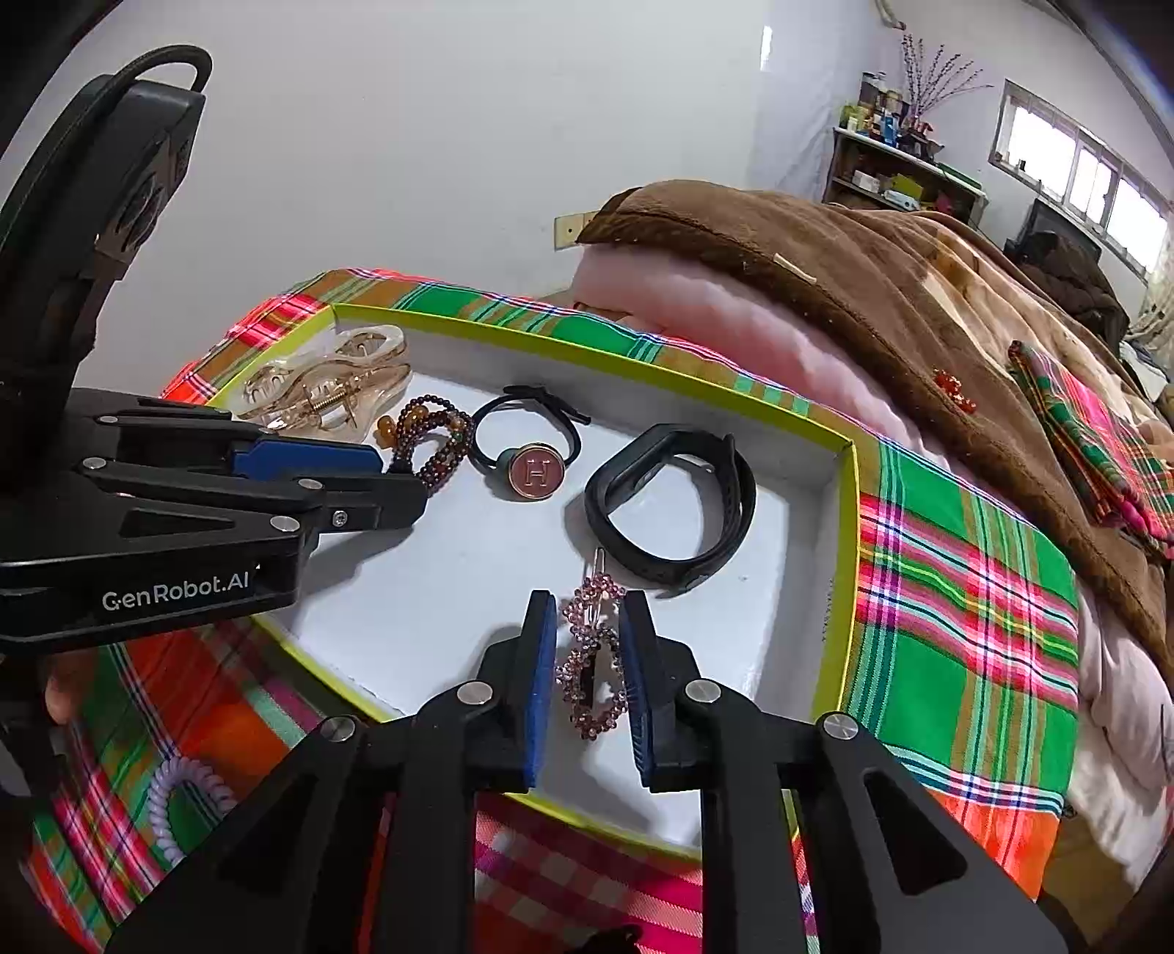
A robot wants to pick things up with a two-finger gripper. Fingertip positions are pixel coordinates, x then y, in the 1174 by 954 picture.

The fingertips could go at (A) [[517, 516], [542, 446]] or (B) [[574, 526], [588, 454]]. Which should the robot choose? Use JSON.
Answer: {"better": "A", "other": "slips"}

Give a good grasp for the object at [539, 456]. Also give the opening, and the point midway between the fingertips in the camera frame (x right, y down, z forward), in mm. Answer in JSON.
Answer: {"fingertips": [[504, 520], [552, 441]], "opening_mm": 42, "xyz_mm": [-21, -5, 171]}

